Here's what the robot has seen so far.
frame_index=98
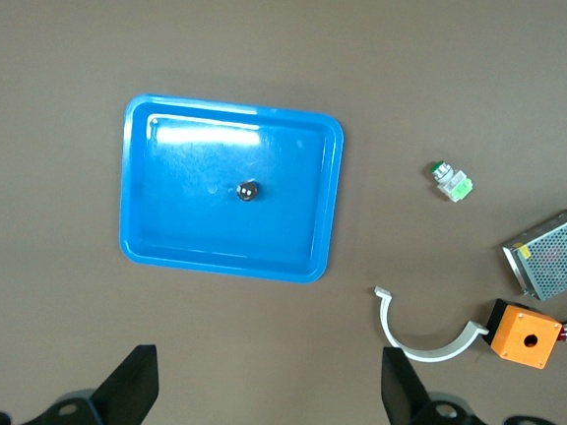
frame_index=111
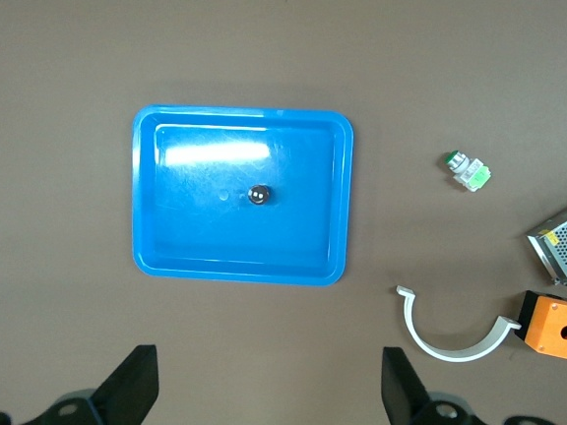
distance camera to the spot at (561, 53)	554 mm
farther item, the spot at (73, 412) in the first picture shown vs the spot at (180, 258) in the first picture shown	the spot at (180, 258) in the first picture shown
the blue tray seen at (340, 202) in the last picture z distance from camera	578 mm
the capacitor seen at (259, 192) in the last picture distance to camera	565 mm
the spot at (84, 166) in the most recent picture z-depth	623 mm
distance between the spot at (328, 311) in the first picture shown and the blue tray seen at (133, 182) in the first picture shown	380 mm
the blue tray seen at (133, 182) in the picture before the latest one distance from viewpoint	606 mm
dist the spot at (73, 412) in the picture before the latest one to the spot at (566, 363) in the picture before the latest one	784 mm
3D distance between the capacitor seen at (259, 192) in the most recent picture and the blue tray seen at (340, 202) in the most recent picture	122 mm
